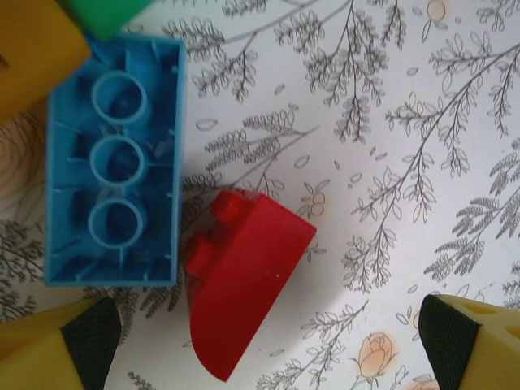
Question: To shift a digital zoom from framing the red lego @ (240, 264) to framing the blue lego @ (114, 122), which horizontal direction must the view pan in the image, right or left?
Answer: Left

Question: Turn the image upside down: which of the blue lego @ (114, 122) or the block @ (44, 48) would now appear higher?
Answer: The blue lego

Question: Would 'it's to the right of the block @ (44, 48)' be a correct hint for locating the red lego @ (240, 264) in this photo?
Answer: Yes

